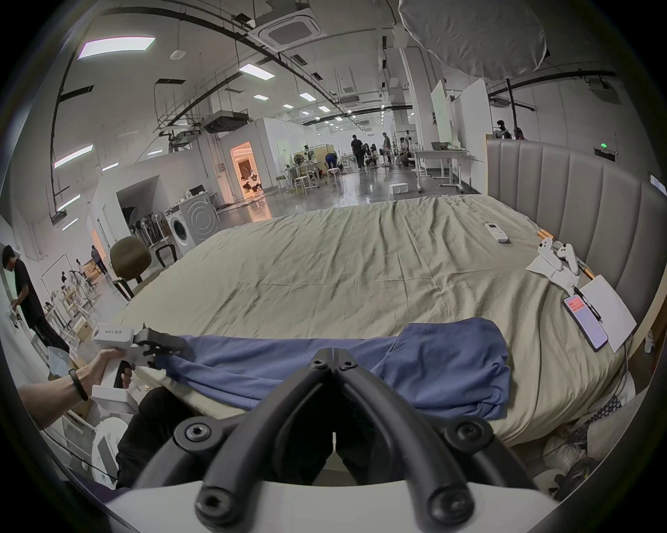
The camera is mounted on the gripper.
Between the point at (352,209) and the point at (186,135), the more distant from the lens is the point at (186,135).
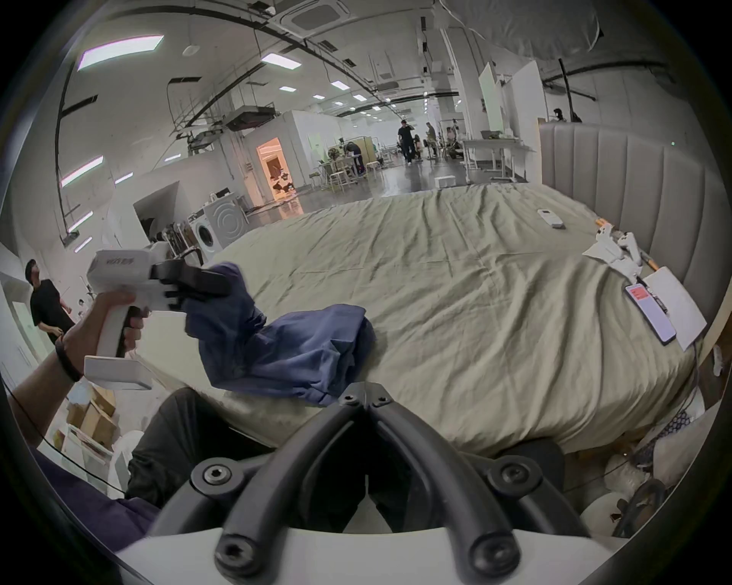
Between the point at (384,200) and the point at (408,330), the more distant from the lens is the point at (384,200).
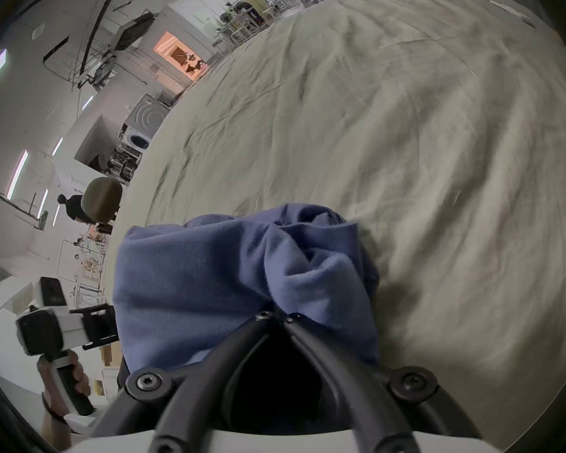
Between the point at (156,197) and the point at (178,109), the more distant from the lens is the point at (178,109).
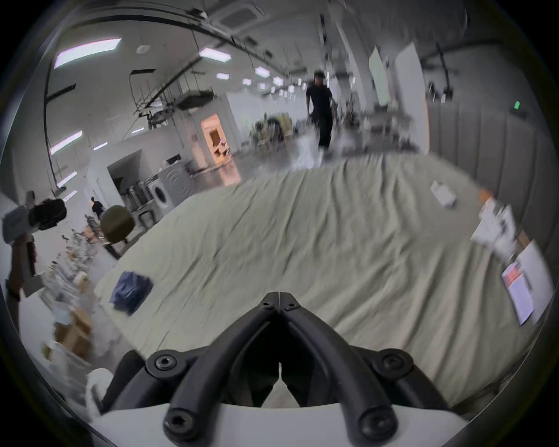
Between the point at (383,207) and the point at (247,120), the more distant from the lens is the point at (247,120).
